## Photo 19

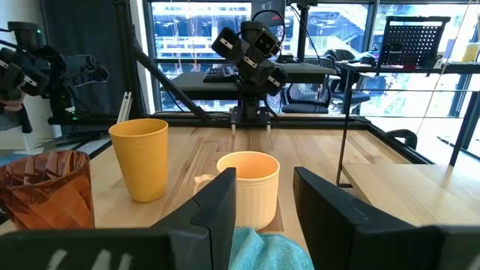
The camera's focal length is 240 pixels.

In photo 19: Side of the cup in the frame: left.
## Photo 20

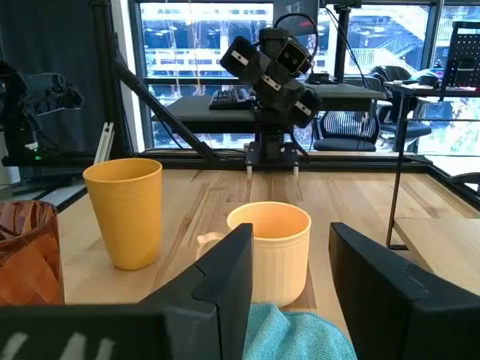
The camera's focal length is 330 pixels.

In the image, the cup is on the left.
